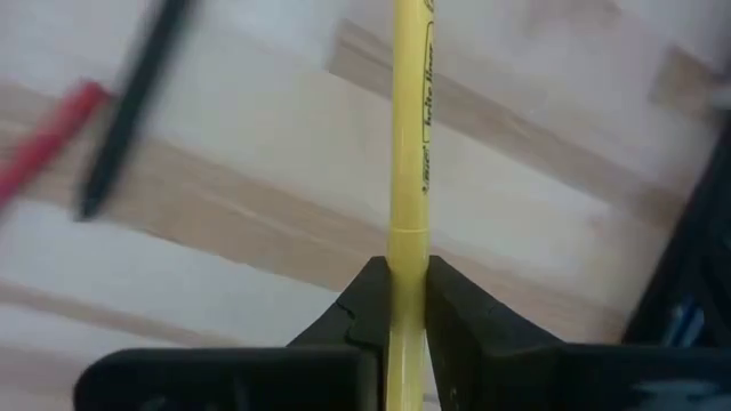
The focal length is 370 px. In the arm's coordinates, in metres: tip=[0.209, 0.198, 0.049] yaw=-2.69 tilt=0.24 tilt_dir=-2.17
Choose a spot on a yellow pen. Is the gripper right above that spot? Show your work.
Yellow pen: pixel (410, 150)
Spot straight below the gripper: (359, 216)
Offset right in the image ~ -0.002 m
Offset up in the image ~ 0.037 m
Image right, in the arm's axes = (cos(yaw), sin(yaw)) = (cos(-2.69), sin(-2.69)) = (-0.900, -0.436)
Image up, in the arm's axes = (-sin(yaw), cos(yaw)) = (0.436, -0.900)
Move = offset right * image right + offset up * image up = -0.002 * (-0.900, -0.436) + 0.037 * (0.436, -0.900) = (0.018, -0.032) m
Goal = tip + move = (0.209, 0.198) + (0.018, -0.032) = (0.227, 0.166) m
Length of the move = sqrt(0.018**2 + (-0.032)**2) = 0.037 m
Lined up (within 0.02 m)? 0.037 >= 0.02, so no
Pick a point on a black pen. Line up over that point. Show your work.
Black pen: pixel (131, 109)
Spot straight below the gripper: (359, 216)
Offset right in the image ~ -0.088 m
Offset up in the image ~ 0.047 m
Image right, in the arm's axes = (cos(yaw), sin(yaw)) = (cos(-2.69), sin(-2.69)) = (-0.900, -0.436)
Image up, in the arm's axes = (-sin(yaw), cos(yaw)) = (0.436, -0.900)
Move = offset right * image right + offset up * image up = -0.088 * (-0.900, -0.436) + 0.047 * (0.436, -0.900) = (0.100, -0.004) m
Goal = tip + move = (0.209, 0.198) + (0.100, -0.004) = (0.309, 0.194) m
Length of the move = sqrt(0.100**2 + (-0.004)**2) = 0.100 m
Lined up to begin with (within 0.02 m)? 0.100 >= 0.02, so no
